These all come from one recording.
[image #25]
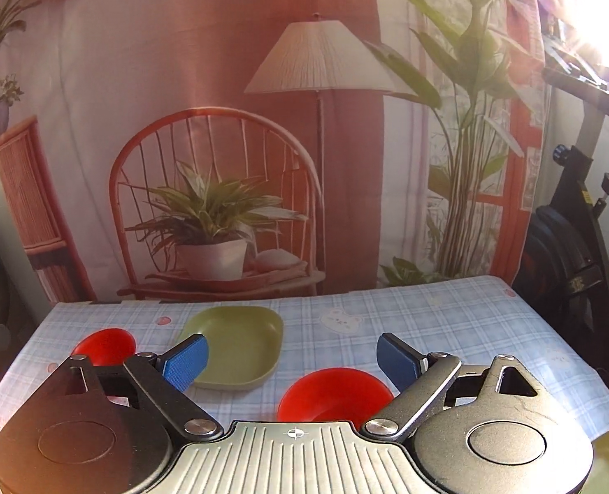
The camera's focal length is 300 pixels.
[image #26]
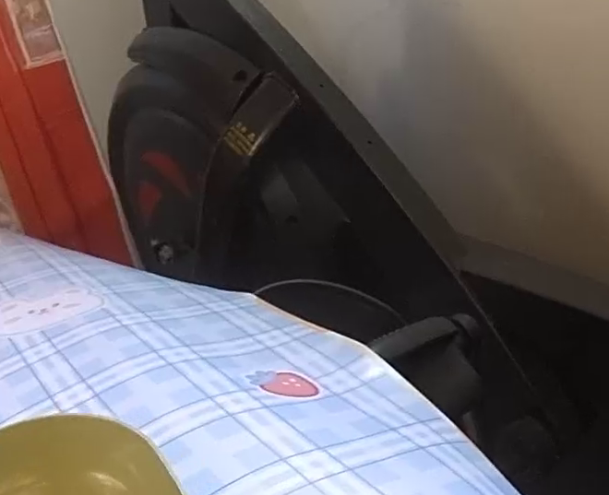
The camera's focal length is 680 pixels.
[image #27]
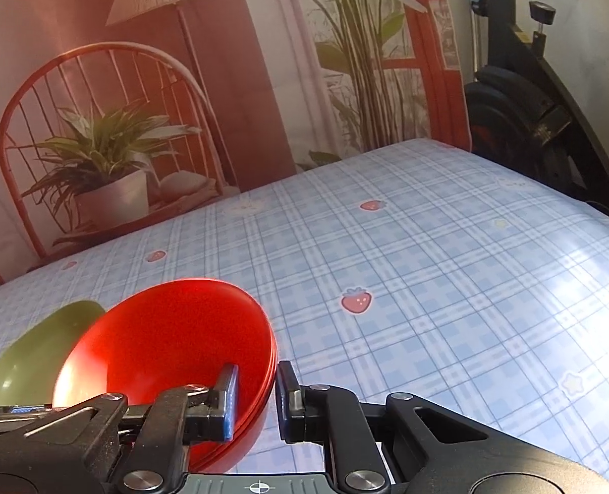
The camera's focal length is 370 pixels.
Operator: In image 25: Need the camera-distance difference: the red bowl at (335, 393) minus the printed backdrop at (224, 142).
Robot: around -17.5 centimetres
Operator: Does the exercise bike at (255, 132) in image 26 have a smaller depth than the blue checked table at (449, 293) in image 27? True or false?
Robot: false
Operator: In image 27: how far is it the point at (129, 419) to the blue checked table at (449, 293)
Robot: around 26.6 centimetres
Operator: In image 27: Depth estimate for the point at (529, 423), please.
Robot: around 17.8 centimetres
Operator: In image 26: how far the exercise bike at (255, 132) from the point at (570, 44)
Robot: around 35.3 centimetres
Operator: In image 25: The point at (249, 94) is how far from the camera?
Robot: around 45.7 centimetres
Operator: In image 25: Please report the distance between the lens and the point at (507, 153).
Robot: around 52.3 centimetres
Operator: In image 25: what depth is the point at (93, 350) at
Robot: around 36.7 centimetres
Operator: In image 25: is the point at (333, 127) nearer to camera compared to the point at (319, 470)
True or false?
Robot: false
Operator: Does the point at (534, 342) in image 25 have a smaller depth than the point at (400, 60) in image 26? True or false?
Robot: true
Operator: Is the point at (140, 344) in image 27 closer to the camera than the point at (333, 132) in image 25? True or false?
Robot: true
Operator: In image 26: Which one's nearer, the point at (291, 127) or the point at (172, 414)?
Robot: the point at (172, 414)
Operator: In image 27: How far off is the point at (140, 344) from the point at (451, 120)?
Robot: around 75.0 centimetres
